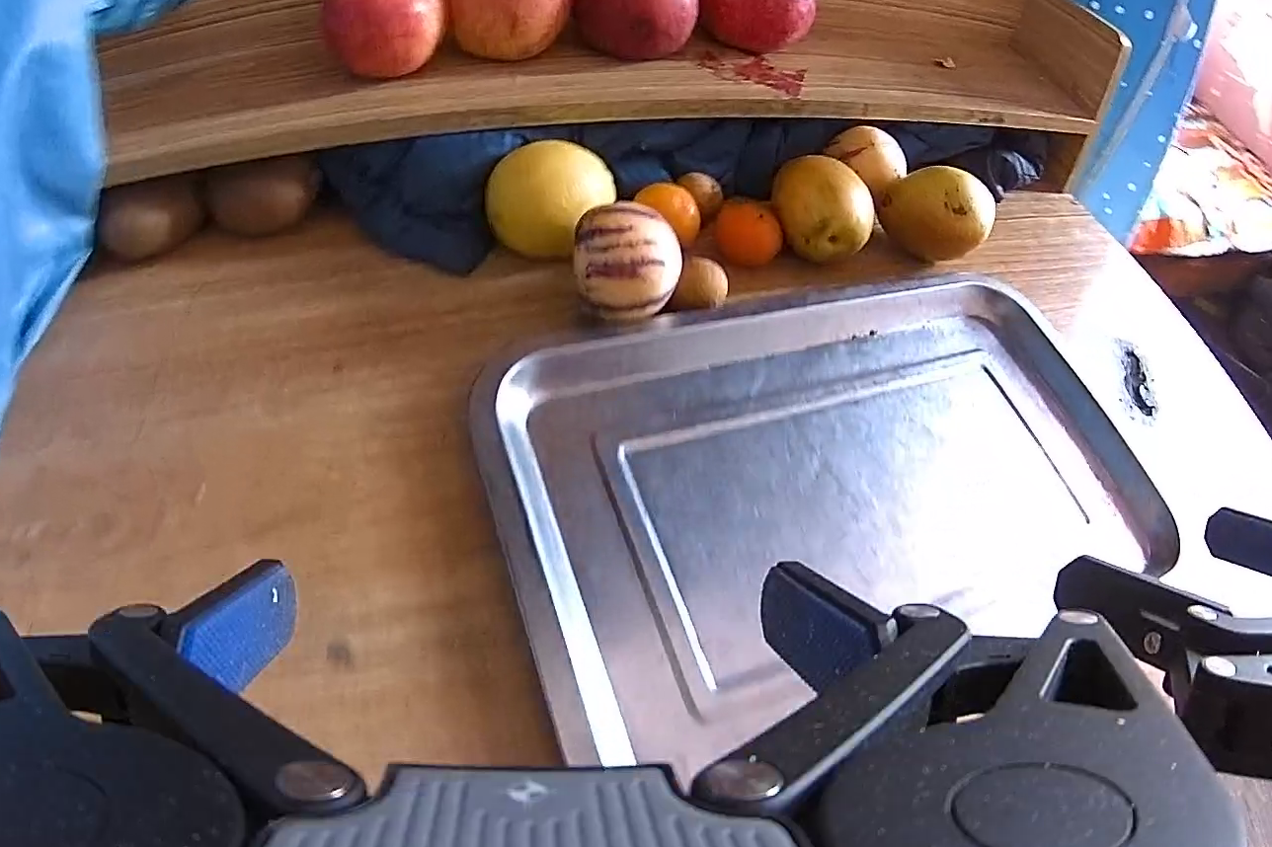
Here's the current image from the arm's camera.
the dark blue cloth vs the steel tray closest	the steel tray
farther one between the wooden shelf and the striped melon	the wooden shelf
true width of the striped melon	5 centimetres
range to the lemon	32 centimetres
